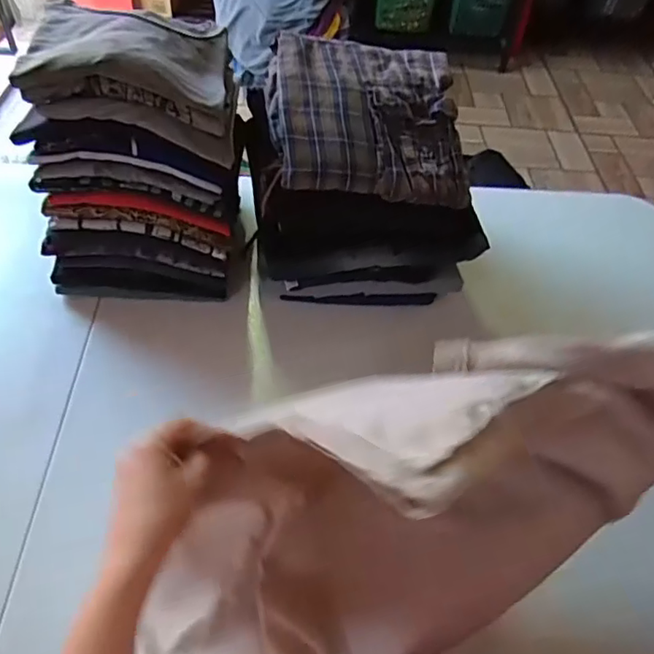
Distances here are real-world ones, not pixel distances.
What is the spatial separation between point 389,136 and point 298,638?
1.658 ft

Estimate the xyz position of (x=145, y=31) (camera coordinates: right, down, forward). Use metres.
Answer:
(-0.201, -0.328, 0.619)

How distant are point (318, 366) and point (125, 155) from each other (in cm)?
36.7

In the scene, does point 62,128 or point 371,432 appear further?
point 62,128

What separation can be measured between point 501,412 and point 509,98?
8.621 feet

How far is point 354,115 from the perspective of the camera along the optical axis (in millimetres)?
624

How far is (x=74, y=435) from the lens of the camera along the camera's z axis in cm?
63.7

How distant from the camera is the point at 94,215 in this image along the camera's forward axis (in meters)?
0.656

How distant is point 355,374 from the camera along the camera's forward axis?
2.593 feet

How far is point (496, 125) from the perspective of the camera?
2407 millimetres

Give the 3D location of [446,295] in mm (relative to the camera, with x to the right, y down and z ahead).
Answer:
(169, -44, 793)

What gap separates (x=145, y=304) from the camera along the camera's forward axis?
0.771 m

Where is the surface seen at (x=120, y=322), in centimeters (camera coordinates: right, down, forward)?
(-27.4, -0.6, 74.1)

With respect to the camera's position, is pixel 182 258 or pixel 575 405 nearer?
pixel 575 405

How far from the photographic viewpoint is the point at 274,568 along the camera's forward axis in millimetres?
470

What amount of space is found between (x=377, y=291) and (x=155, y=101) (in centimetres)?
36.3

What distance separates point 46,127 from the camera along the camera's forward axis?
58.0 cm

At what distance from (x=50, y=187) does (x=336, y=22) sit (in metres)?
1.784

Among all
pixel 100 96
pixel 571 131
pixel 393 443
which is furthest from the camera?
pixel 571 131

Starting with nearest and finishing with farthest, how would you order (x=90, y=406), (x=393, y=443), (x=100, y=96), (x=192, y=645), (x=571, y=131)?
(x=393, y=443) < (x=192, y=645) < (x=100, y=96) < (x=90, y=406) < (x=571, y=131)

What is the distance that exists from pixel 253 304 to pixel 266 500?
1.124 feet

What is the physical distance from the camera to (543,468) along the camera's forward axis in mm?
462

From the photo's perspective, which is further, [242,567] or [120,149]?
[120,149]
